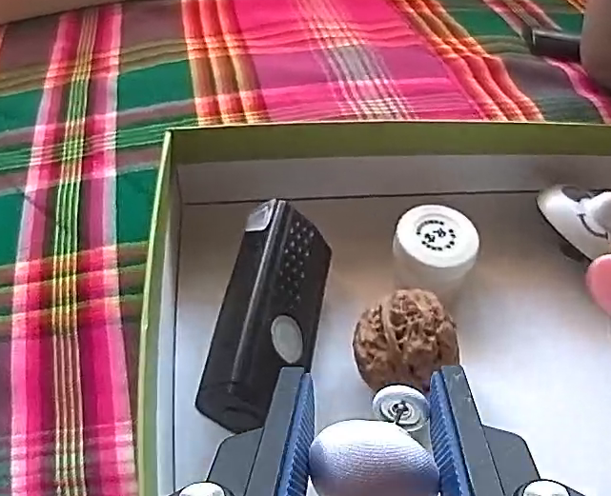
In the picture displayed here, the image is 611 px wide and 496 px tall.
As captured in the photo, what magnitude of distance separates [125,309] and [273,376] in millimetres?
64

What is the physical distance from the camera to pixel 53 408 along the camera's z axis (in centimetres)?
16.1

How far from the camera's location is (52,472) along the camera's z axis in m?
0.147

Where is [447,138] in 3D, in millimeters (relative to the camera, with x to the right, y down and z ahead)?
(49, -38, 198)

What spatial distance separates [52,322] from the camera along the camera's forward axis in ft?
0.588

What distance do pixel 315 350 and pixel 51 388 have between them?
0.270ft

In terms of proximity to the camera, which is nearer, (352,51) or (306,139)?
(306,139)

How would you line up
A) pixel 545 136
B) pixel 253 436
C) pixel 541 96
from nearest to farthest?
1. pixel 253 436
2. pixel 545 136
3. pixel 541 96

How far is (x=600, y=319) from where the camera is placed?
0.603ft

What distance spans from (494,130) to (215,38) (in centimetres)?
16.7

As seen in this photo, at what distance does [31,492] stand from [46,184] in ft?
0.404

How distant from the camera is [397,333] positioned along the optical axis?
152 mm

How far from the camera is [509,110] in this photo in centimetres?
26.2

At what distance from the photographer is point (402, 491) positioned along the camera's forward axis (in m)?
0.101

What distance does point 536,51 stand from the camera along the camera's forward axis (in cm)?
30.4

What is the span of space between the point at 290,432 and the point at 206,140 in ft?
0.380

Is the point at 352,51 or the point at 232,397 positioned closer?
the point at 232,397

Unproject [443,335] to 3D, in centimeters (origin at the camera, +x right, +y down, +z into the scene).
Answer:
(3.6, 2.3, 15.0)

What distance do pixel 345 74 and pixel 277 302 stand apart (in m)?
0.154

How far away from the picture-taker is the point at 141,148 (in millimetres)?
234

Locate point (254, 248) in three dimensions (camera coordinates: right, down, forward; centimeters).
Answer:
(-1.4, 0.0, 16.6)

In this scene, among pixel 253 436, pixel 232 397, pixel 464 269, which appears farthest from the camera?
pixel 464 269
